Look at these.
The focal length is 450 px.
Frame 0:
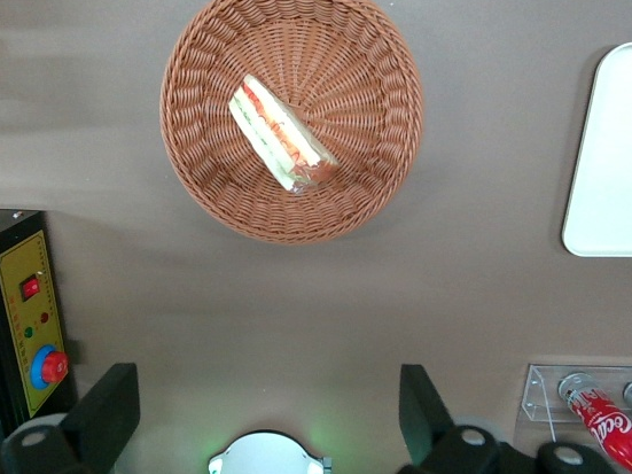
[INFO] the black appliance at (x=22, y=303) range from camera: 54cm
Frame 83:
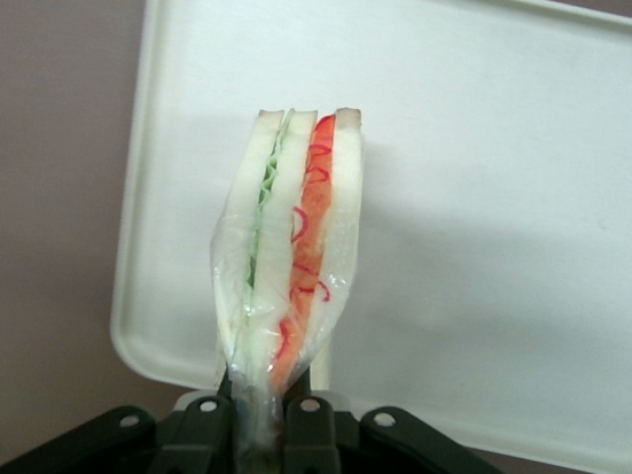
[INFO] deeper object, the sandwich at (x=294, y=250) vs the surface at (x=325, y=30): the surface at (x=325, y=30)
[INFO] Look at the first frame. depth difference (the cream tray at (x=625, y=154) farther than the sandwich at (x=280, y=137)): 10cm
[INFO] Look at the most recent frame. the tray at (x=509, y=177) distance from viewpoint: 26cm
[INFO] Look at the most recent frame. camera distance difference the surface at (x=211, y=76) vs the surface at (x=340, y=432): 14cm
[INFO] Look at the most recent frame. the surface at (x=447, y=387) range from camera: 29cm
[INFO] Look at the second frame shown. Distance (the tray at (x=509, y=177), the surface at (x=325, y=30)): 13cm
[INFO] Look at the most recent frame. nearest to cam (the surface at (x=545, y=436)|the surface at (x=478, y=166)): the surface at (x=478, y=166)
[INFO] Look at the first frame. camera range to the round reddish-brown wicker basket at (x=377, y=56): 49cm
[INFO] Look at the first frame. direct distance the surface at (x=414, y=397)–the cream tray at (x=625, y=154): 58cm
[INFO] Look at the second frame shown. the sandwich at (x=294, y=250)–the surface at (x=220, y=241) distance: 3cm
